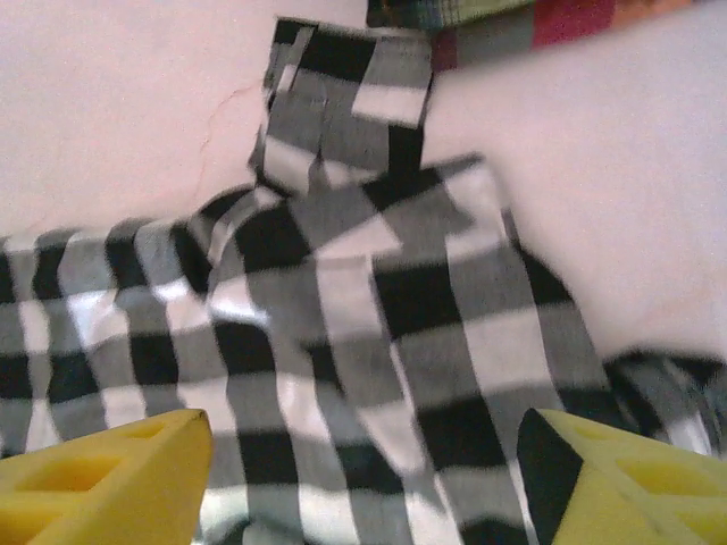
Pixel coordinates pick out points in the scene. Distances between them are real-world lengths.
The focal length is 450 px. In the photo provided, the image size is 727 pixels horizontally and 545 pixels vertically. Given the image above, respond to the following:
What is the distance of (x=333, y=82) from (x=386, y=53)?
34 mm

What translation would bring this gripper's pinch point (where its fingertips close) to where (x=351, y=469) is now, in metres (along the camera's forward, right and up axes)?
(0.177, -0.007, -0.087)

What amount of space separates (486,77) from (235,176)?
0.161 m

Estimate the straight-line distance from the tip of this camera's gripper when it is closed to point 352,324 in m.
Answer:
0.141

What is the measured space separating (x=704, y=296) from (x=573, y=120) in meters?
0.109

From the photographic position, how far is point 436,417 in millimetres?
235

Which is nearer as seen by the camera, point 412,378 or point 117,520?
point 117,520

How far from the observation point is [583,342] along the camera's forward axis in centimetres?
21.6

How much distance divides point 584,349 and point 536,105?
0.414 feet

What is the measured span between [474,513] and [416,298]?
125mm

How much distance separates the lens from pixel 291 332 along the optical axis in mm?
246

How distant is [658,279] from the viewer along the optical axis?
0.223 meters

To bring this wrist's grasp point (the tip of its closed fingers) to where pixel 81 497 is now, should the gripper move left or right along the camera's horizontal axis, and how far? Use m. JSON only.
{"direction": "left", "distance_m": 0.039}

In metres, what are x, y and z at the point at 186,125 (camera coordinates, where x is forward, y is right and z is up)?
(0.292, -0.115, 0.097)

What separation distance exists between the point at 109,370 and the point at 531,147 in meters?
0.327

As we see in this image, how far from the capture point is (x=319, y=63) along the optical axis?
0.846ft

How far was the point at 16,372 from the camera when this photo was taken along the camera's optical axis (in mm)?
358

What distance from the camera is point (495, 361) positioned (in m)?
0.237

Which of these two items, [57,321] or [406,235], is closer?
[406,235]

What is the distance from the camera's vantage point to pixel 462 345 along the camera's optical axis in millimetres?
239

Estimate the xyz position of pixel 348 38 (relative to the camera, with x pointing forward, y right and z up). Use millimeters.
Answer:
(253, -8, 134)

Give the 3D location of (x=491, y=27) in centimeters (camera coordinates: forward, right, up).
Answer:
(20.7, 6.1, 11.5)

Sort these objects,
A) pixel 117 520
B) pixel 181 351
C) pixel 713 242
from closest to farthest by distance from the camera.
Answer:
pixel 117 520
pixel 713 242
pixel 181 351

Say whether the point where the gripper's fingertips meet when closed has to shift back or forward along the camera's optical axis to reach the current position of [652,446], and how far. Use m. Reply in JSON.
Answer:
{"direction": "back", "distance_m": 0.021}

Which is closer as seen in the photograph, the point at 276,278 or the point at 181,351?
the point at 276,278

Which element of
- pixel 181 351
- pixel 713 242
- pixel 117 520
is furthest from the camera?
pixel 181 351

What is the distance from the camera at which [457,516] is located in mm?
251
